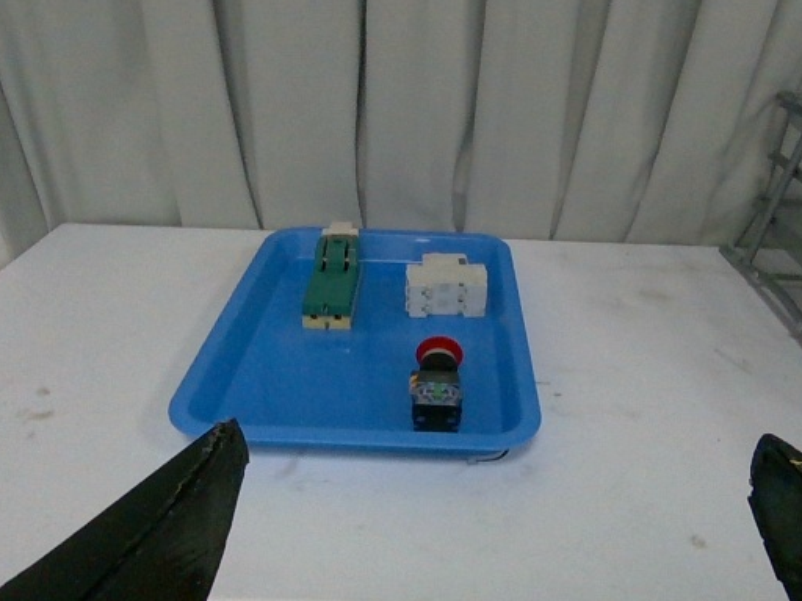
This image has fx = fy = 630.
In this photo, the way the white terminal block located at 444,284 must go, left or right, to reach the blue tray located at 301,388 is left.
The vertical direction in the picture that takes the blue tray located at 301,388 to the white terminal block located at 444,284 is up.
